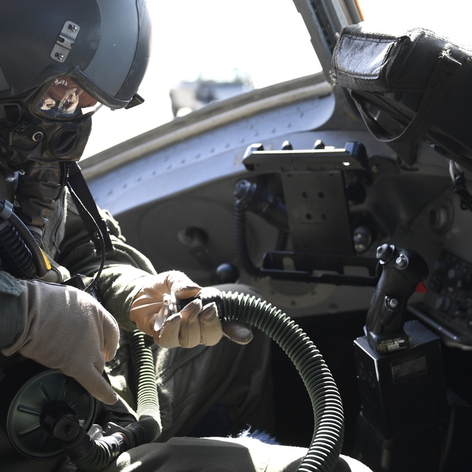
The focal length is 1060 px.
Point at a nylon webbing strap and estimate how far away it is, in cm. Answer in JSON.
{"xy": [88, 207], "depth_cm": 143.1}
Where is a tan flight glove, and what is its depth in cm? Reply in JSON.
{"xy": [68, 335], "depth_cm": 115.1}
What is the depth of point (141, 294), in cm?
133.2
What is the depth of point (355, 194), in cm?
161.9
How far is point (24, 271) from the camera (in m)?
1.212
